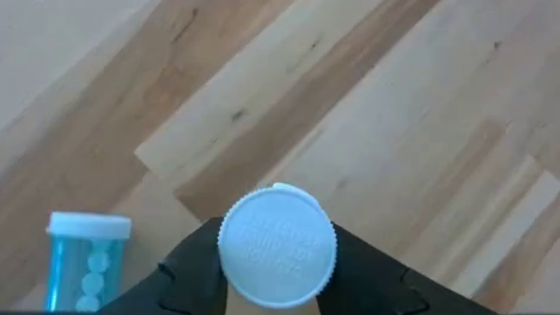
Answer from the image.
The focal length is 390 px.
What's the depth to the teal bottle at (86, 265)?
A. 13.5 cm
B. 6.2 cm
C. 9.2 cm
A
Quick check: width of the white-capped bottle at (277, 248)?
2.5 cm.
Work out how far the white-capped bottle at (277, 248) is from the camera's viewpoint.
A. 17.1 cm
B. 8.2 cm
B
Please estimate how far the teal bottle at (86, 265) lies from the white-capped bottle at (277, 248).
A. 18.0 cm
B. 1.8 cm
C. 3.8 cm
D. 8.3 cm
D
